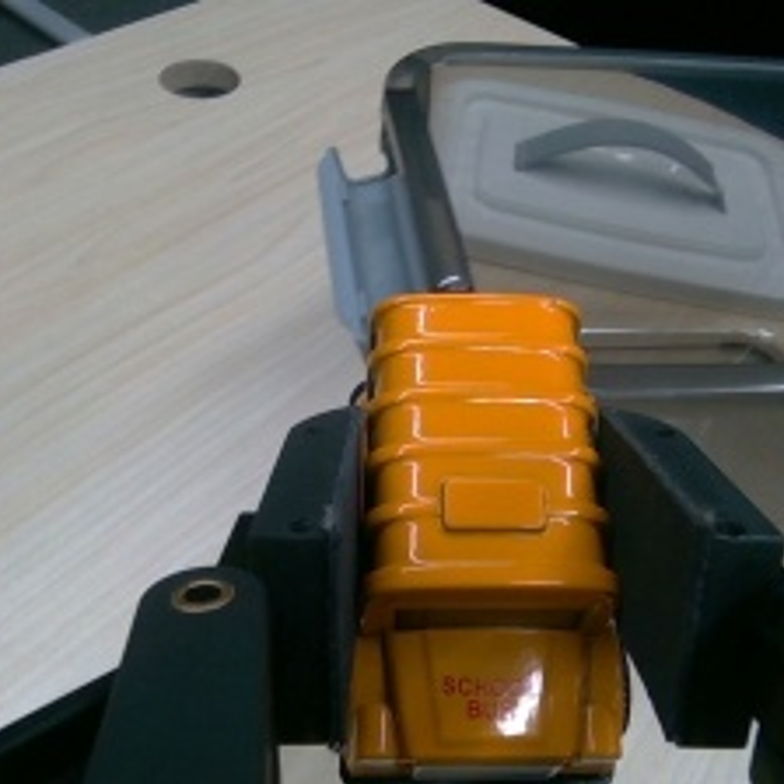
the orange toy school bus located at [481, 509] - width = 1.1 inches.
